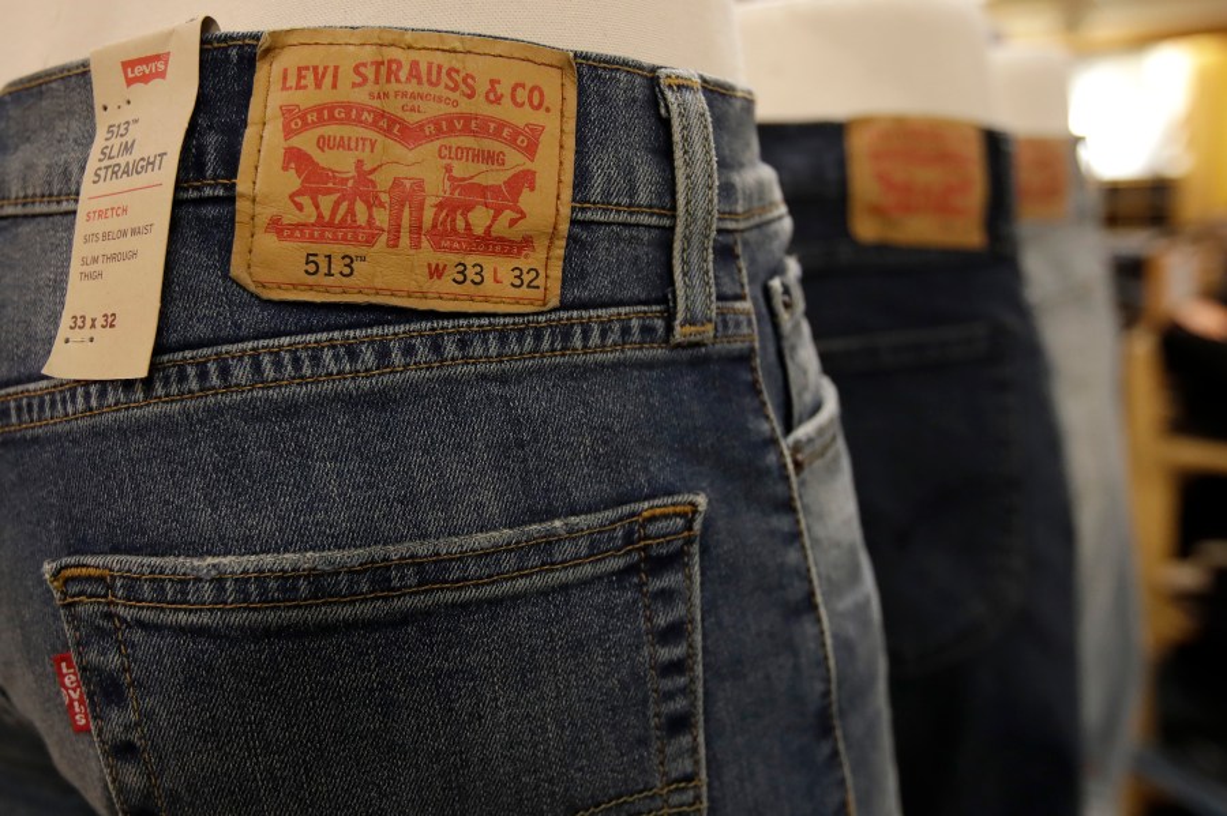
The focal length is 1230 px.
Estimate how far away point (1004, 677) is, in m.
0.548
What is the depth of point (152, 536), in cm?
28.6
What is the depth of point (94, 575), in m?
0.286
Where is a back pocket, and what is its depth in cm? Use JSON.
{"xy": [935, 484], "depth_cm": 54.7}
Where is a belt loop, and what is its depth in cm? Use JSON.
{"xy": [691, 206], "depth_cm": 31.3}
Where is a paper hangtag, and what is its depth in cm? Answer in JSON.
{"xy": [127, 205], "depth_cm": 29.1}
